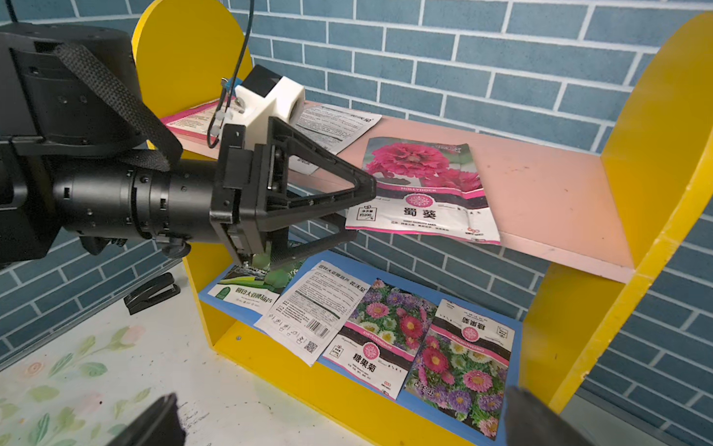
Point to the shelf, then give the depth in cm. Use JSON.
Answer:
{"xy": [683, 127], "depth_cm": 23.3}

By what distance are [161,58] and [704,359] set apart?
2.718 ft

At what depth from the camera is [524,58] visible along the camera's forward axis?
471 mm

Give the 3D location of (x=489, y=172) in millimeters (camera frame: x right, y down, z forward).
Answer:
(135, -48, 349)

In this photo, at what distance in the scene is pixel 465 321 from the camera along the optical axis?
1.749 feet

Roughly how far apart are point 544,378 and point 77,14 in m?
0.852

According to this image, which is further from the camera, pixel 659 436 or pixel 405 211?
pixel 659 436

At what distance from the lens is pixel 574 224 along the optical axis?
0.922ft

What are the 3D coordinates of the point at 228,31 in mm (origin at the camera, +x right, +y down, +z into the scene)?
(-181, -252, 446)

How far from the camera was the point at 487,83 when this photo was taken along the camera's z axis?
507mm

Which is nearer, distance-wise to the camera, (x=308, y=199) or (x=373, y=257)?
(x=308, y=199)

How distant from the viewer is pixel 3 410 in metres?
0.508

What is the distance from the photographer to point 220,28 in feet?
1.420

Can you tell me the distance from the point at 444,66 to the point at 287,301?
43.1 cm

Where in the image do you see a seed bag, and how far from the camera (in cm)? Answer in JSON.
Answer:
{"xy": [424, 186], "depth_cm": 30.6}

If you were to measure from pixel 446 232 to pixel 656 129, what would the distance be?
0.594 ft

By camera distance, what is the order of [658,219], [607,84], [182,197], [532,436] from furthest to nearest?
[607,84] > [658,219] > [182,197] > [532,436]

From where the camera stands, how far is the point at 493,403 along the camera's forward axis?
43.6 centimetres

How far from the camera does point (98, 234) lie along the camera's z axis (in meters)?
0.207
